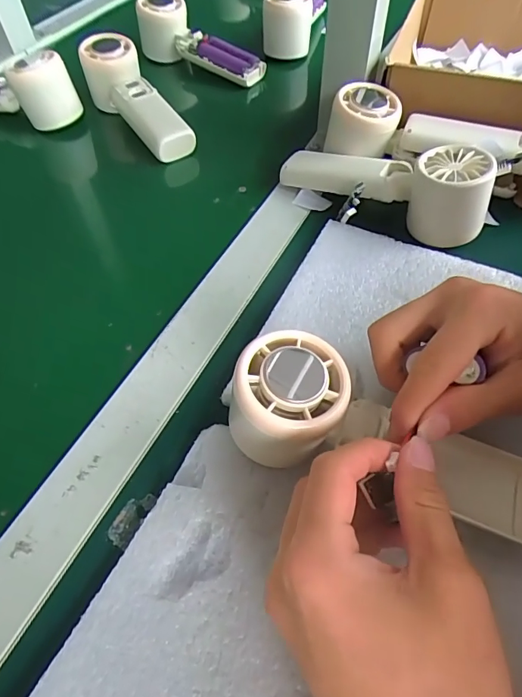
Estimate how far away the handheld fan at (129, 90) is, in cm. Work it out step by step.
Endpoints: (89, 37), (173, 162)
Physical size ≈ 15.3 cm
Apparent size = sqrt((173 - 89)^2 + (162 - 37)^2) = 151 px
Focal length ≈ 450 px
Depth = focal length * physical size / apparent size = 450 * 15.3 / 151 = 45.6 cm
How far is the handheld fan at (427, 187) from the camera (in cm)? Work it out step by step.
Endpoints: (279, 183), (494, 183)
Physical size ≈ 16.6 cm
Apparent size = 494 - 279 = 215 px
Depth = focal length * physical size / apparent size = 450 * 16.6 / 215 = 34.7 cm
